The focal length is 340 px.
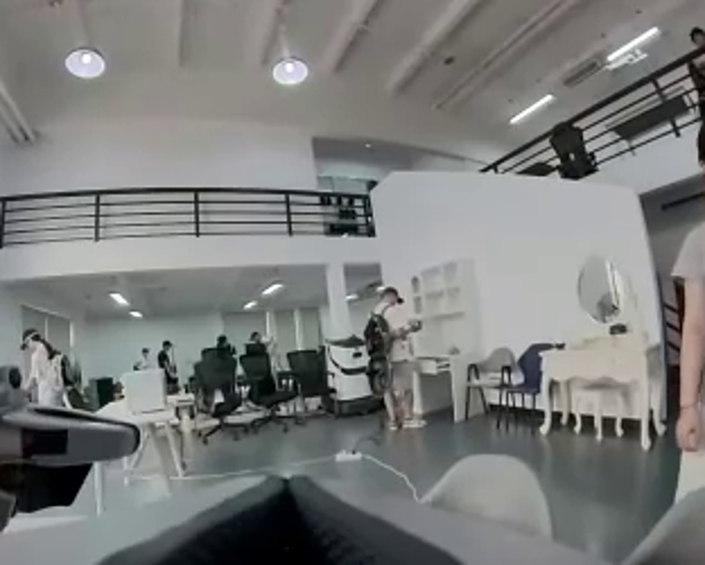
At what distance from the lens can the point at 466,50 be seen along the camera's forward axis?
6215 mm

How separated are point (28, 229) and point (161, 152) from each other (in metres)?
2.463

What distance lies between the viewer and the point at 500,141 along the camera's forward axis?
29.272ft

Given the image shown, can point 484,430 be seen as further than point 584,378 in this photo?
Yes

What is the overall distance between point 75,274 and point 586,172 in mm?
7681

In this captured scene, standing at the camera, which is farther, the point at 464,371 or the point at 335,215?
the point at 335,215

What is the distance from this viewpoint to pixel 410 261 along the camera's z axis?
5.413 meters

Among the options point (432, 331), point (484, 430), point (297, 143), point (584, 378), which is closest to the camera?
point (584, 378)

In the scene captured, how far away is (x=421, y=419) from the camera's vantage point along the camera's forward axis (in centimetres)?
414.3

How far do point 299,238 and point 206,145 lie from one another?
2278 mm

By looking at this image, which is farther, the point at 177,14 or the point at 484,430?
the point at 177,14

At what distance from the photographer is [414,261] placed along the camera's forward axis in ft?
17.415

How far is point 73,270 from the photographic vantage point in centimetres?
379.4

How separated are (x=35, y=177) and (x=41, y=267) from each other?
1.612 m

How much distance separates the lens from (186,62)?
5156 mm

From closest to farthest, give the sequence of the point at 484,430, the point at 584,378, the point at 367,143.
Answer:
the point at 584,378 < the point at 484,430 < the point at 367,143

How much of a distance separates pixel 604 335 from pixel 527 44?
618.1 cm

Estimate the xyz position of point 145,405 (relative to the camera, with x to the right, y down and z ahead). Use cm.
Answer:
(-134.6, 81.2, 187.7)

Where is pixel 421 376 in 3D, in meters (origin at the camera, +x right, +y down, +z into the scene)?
(0.941, 1.240, 4.465)

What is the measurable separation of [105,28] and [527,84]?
8539 mm

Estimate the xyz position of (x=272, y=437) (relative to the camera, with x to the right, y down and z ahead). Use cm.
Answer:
(-95.1, 191.6, 383.8)

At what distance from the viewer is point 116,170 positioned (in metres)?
4.468

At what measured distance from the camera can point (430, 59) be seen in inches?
253.12
